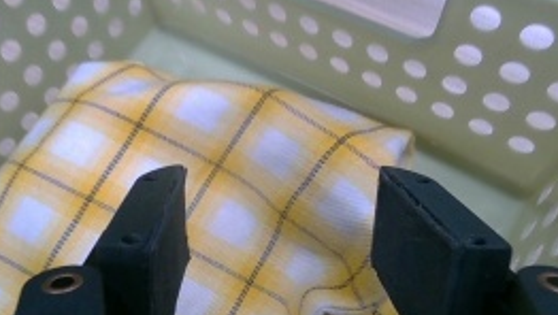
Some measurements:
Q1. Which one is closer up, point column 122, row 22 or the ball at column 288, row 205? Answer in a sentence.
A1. I can't answer that: there isn't a ball in the photo.

